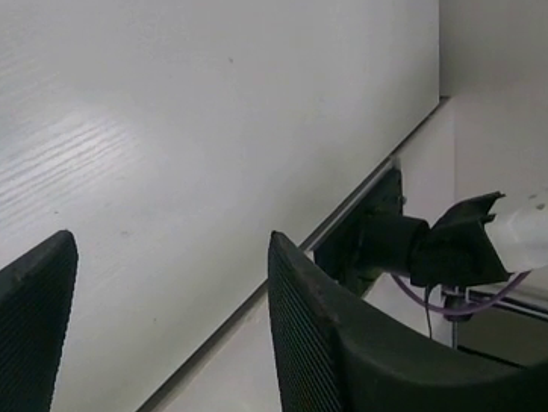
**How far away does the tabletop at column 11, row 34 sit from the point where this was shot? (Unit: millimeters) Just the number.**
271

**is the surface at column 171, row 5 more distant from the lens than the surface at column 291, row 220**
no

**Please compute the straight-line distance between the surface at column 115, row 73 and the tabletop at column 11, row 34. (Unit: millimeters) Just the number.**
72

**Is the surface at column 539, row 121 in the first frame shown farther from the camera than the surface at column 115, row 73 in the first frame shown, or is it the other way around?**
surface at column 539, row 121 in the first frame shown

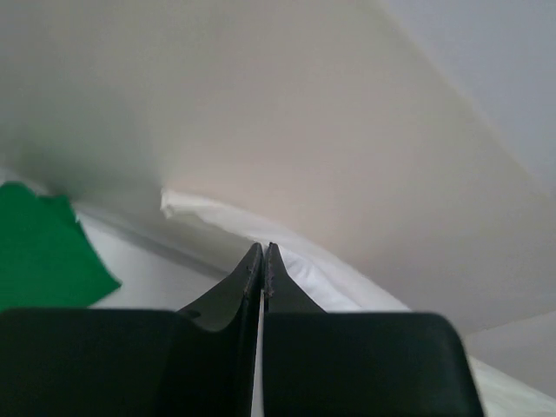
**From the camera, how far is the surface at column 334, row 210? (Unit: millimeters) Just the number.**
536

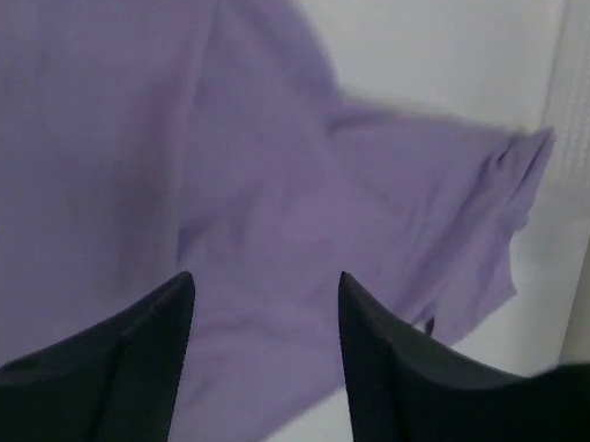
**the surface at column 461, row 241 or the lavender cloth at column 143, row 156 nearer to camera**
lavender cloth at column 143, row 156

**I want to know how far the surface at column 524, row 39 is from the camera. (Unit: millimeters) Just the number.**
536

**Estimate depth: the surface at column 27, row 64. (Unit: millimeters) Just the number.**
237

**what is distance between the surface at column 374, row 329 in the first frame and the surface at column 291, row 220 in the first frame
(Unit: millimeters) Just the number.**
447

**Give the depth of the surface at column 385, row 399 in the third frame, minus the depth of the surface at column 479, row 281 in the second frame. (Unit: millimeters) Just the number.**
-592

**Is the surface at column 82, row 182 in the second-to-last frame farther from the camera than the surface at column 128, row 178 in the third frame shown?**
yes

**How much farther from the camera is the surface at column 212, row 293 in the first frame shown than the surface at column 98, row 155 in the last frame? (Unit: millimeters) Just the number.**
188

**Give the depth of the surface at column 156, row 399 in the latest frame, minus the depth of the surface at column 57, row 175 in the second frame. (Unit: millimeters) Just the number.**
-404

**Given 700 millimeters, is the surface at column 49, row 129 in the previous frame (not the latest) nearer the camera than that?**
yes

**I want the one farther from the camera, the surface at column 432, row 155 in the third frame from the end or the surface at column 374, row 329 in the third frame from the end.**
surface at column 432, row 155 in the third frame from the end

